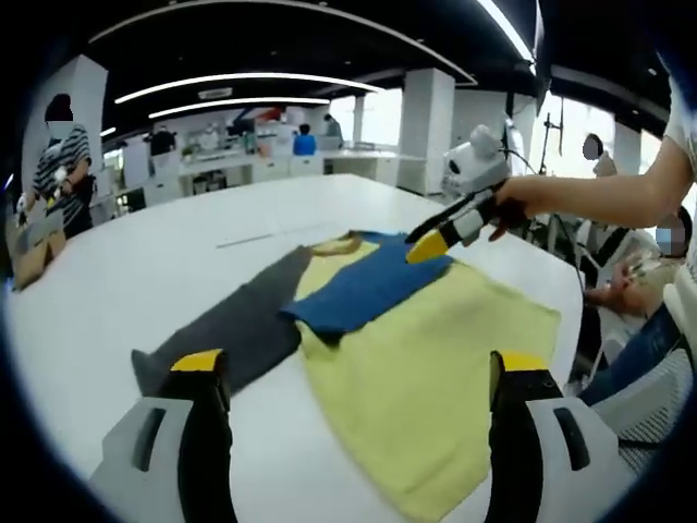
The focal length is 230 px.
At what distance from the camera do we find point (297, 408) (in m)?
0.173

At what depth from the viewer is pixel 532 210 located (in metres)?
0.238

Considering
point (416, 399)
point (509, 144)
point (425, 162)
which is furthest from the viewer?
point (425, 162)

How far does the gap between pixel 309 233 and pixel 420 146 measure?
3961mm

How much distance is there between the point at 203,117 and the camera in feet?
13.355

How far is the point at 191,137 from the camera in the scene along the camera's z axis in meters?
4.058

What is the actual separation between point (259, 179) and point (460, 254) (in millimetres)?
2220

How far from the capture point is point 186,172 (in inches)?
67.21

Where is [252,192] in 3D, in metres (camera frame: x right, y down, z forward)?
(-0.419, -0.258, 0.821)

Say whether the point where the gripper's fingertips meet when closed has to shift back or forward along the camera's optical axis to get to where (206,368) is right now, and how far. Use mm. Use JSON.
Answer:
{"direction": "back", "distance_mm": 48}

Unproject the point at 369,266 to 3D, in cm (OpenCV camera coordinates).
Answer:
(1.9, 1.4, 38.6)

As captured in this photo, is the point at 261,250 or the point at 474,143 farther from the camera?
the point at 261,250

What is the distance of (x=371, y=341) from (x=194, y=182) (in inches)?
196.51

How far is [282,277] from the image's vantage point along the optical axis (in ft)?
1.147

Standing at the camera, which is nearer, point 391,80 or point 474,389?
point 474,389

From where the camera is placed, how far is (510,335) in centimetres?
25.4

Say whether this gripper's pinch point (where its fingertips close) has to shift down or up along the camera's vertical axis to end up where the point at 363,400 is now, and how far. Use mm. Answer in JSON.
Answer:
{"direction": "down", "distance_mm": 82}

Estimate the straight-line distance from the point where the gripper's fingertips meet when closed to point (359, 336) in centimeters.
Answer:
13.9

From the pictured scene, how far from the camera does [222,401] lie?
0.069 metres

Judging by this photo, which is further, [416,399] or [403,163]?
[403,163]

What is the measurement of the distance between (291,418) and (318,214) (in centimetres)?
52.9

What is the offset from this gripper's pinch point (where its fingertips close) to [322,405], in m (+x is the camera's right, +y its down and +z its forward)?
(-0.029, 0.084, 0.053)

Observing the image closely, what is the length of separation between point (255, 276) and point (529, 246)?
0.686 meters

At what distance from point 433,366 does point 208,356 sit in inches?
8.45

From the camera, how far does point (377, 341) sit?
251 mm

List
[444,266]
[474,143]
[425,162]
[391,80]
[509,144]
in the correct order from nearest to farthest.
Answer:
[474,143] < [444,266] < [509,144] < [425,162] < [391,80]

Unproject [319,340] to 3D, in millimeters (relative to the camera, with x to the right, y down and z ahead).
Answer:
(-43, 93, 245)
